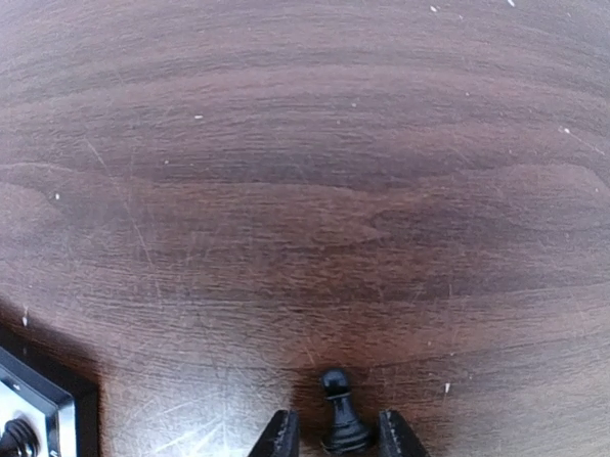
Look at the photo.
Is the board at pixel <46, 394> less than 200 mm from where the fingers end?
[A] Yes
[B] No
[A]
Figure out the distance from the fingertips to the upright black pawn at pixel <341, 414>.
0.5 cm.
